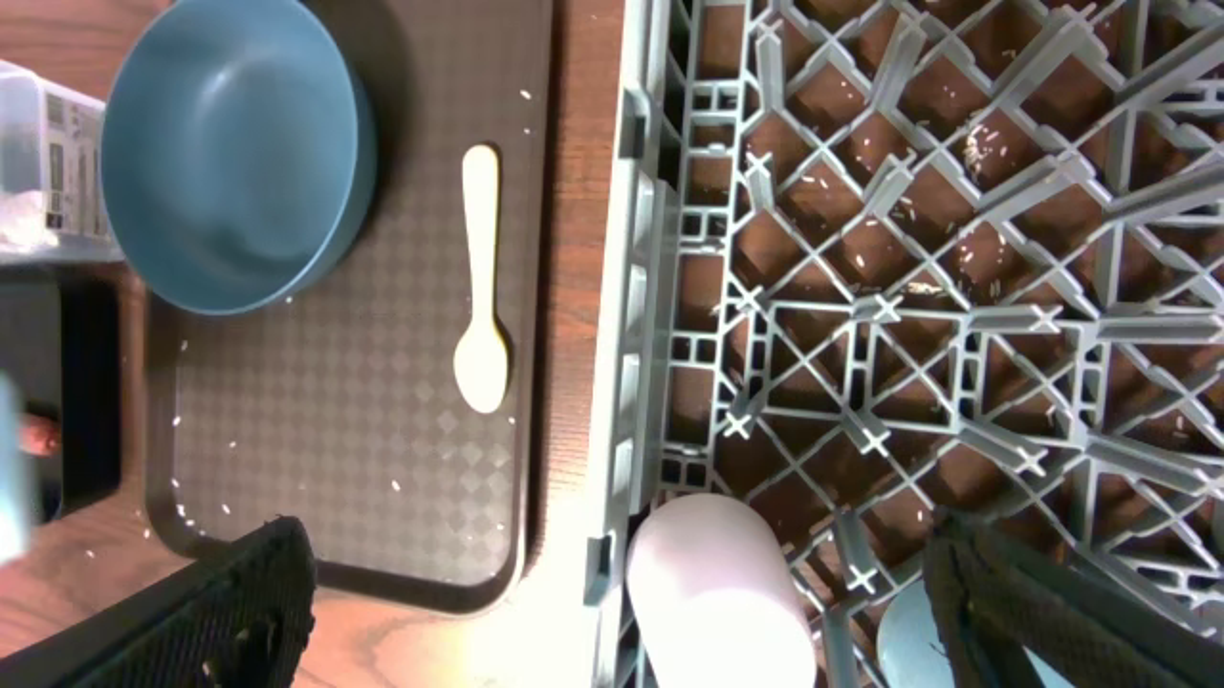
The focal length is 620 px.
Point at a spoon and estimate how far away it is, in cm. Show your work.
Position in the image: (482, 365)
Endpoints: (480, 146), (480, 411)
Apparent size = 411 − 146 = 265 px
Real size ≈ 16.0 cm
Depth = focal length × real size ÷ apparent size = 620 × 16.0 ÷ 265 = 37.4 cm
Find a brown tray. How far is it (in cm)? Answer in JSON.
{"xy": [316, 427], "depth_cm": 41.6}
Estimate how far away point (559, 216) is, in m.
0.369
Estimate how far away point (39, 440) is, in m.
0.464
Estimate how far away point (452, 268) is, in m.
0.386
